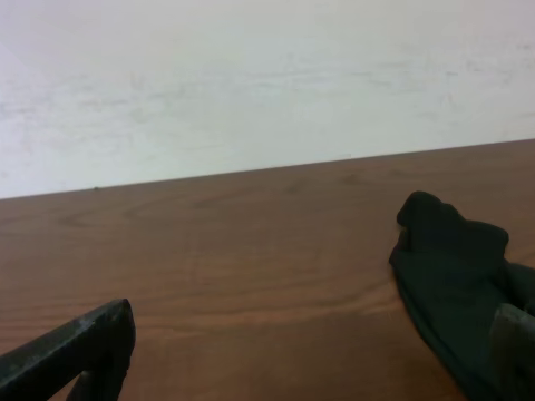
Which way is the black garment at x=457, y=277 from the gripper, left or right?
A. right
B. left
A
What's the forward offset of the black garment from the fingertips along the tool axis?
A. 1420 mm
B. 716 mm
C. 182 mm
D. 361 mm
C
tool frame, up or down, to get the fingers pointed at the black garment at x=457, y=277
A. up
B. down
B
